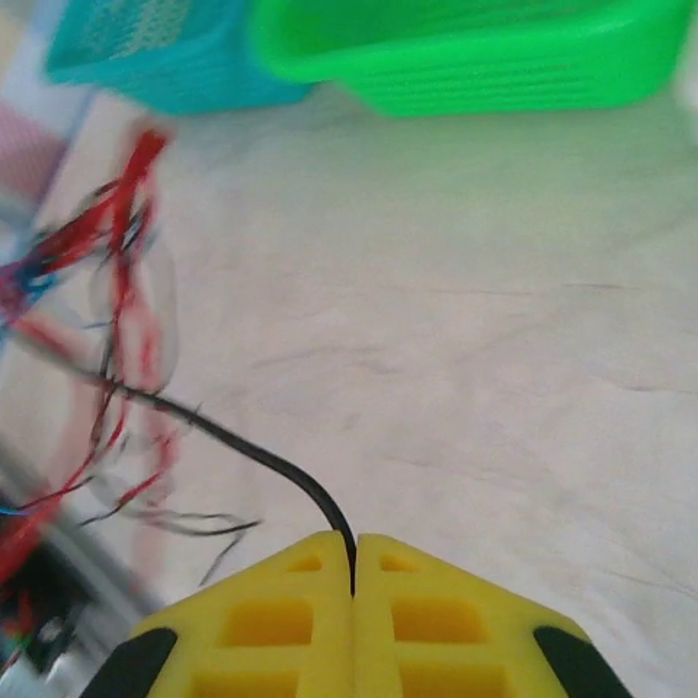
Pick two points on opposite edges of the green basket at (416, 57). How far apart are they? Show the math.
True span ≈ 21.3 cm
Opposite edges: (262, 58), (675, 58)
Span in the image = 675 − 262 = 413 px
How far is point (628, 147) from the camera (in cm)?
29.5
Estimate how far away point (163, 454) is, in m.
0.422
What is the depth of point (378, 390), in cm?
33.6
